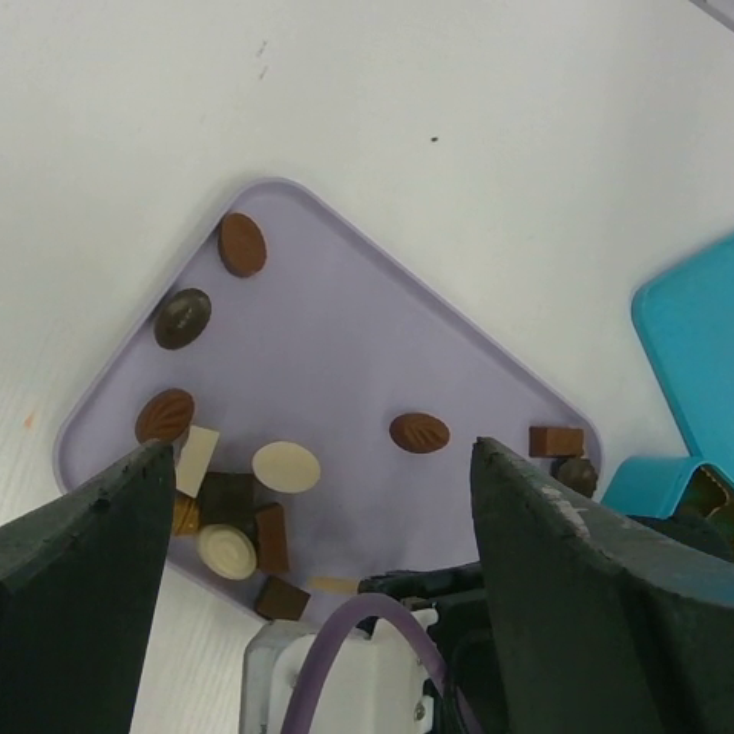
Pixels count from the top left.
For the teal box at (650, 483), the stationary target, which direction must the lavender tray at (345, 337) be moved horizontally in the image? Right
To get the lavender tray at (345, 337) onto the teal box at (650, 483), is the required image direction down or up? Down
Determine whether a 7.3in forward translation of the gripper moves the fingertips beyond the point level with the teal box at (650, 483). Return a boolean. True
